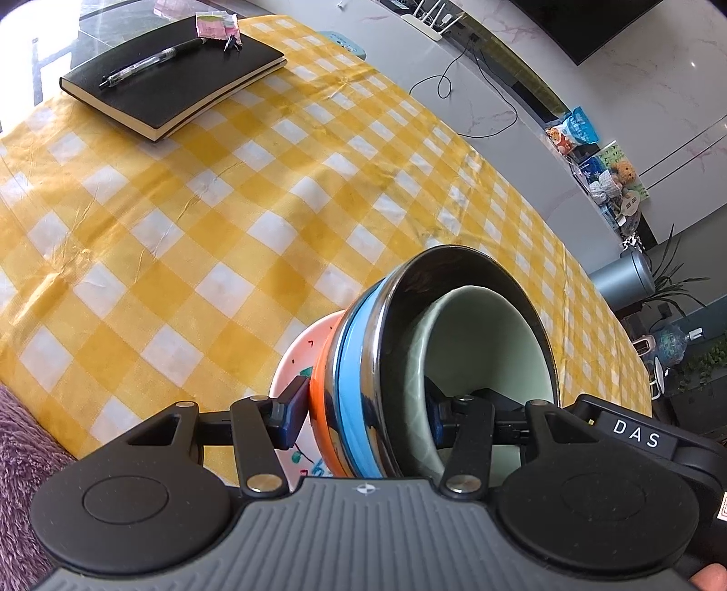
[INFO] worktop (x, y): (181, 227)
[INFO] the steel bowl at (454, 272) depth estimate: 0.153 metres
[INFO] foreground pick, point (196, 426) vs point (439, 217): point (196, 426)
[INFO] point (466, 541) camera depth: 0.044 metres
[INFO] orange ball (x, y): not found
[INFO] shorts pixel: not found
[INFO] depth at the pale green bowl: 0.161 metres
[INFO] distance from point (118, 413) to the pen at (155, 61): 0.274 metres
